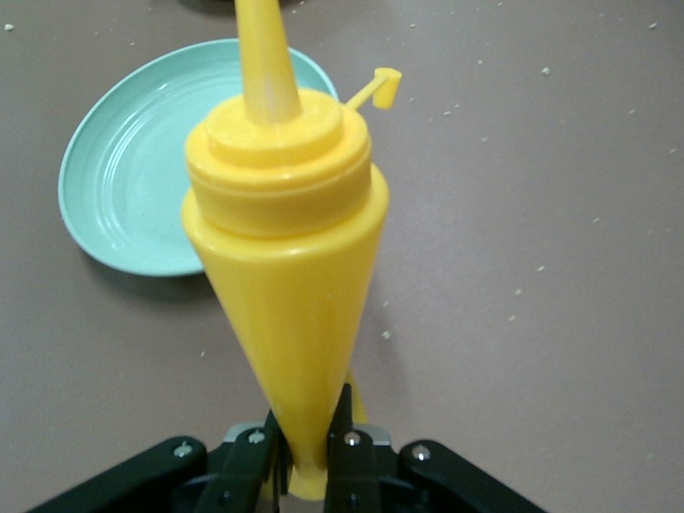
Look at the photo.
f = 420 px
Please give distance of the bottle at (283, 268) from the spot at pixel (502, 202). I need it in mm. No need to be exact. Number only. 214
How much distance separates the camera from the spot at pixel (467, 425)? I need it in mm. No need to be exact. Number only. 204
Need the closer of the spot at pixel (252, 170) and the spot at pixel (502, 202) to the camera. spot at pixel (252, 170)
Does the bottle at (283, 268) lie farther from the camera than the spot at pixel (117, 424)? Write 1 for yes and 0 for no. 0
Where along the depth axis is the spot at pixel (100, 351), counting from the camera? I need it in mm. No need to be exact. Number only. 250
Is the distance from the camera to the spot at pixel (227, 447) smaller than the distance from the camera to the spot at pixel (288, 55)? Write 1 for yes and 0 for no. 0
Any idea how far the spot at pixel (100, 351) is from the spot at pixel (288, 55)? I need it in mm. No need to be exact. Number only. 244
